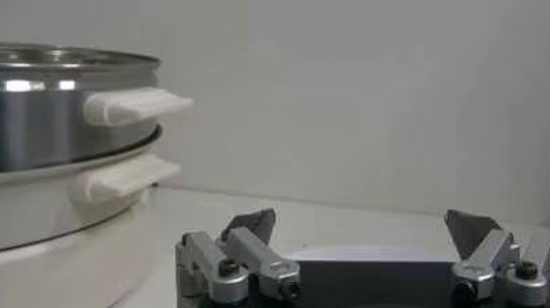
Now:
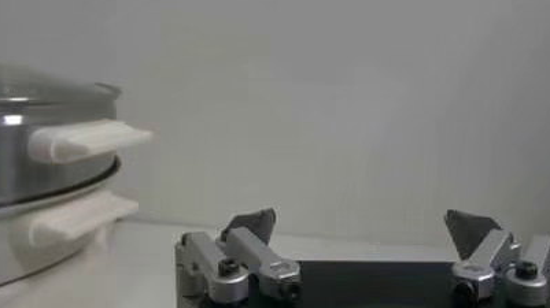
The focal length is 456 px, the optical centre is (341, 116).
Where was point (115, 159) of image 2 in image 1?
[157, 126]
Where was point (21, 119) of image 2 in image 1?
[73, 85]
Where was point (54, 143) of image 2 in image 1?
[107, 107]
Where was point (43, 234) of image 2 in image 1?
[98, 191]
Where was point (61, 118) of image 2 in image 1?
[109, 83]
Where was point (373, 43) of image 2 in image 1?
[403, 14]
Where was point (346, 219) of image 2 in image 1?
[374, 188]
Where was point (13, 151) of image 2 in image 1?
[67, 114]
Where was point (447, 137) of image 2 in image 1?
[476, 109]
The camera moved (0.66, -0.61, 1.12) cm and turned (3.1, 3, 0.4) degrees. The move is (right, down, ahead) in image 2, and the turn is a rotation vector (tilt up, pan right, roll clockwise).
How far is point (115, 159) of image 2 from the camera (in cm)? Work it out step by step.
Same point in image 1: (157, 126)
Lens distortion: small
Corrected for the turn = (157, 126) rotated by (-3.1, -3, -0.4) degrees = (128, 153)
Disparity in x = 128 - 115 = 13 px
Pixels from centre = 128 - 341 = -213 px
Depth = (focal length * move right - pixels from centre * move ahead) / disparity = (456 * 0.66 - (-213) * 1.12) / 13 = (300.96 - (-238.56)) / 13 = 539.52 / 13 = 41.5 cm
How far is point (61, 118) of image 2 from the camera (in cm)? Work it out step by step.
Same point in image 1: (109, 83)
Lens distortion: small
Corrected for the turn = (109, 83) rotated by (-3.1, -3, -0.4) degrees = (79, 109)
Disparity in x = 79 - 61 = 18 px
Pixels from centre = 79 - 341 = -262 px
Depth = (focal length * move right - pixels from centre * move ahead) / disparity = (456 * 0.66 - (-262) * 1.12) / 18 = (300.96 - (-293.44)) / 18 = 594.4 / 18 = 33.0 cm
